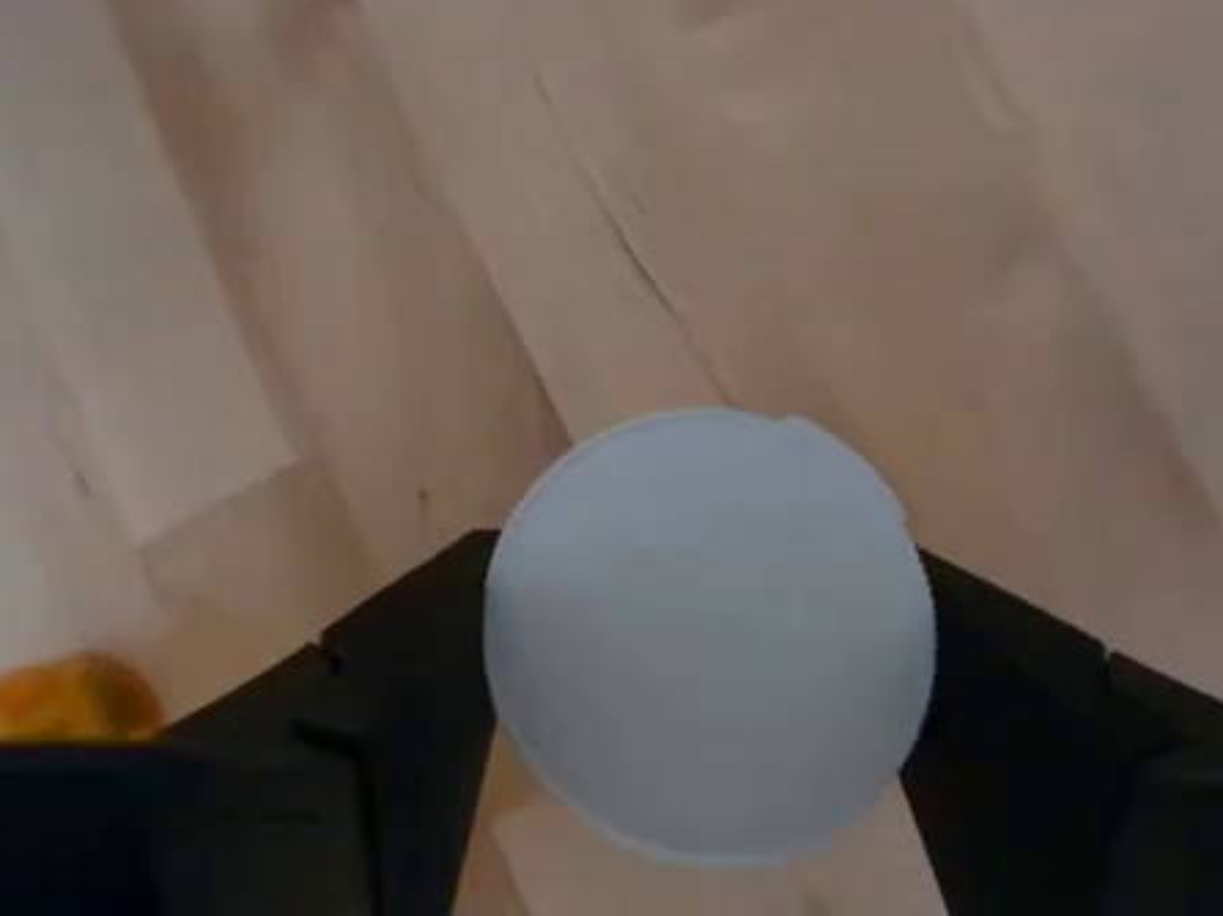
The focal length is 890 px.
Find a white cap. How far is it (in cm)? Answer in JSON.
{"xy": [711, 612], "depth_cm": 8.0}
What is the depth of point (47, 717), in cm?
16.4
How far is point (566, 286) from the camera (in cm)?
16.8
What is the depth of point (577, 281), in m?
0.168
